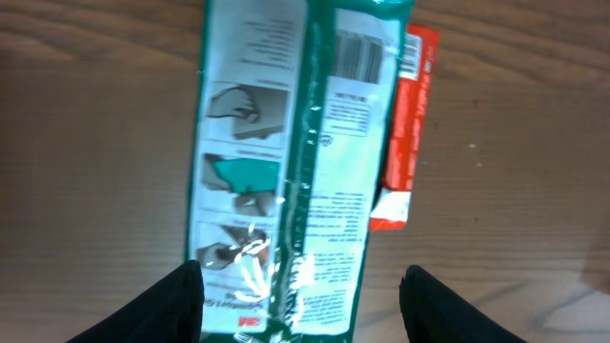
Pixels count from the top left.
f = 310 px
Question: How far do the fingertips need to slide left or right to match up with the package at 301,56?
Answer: 0.003 m left

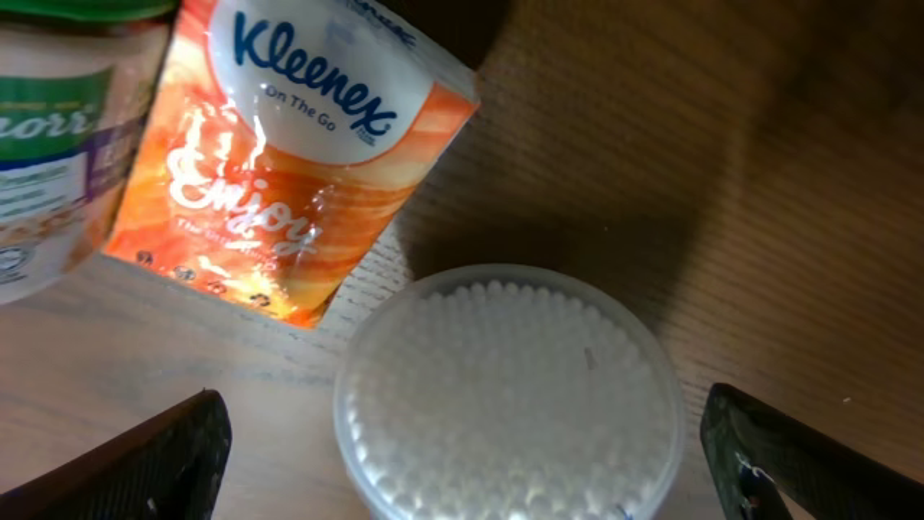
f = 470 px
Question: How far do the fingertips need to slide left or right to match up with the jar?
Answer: 0.050 m left

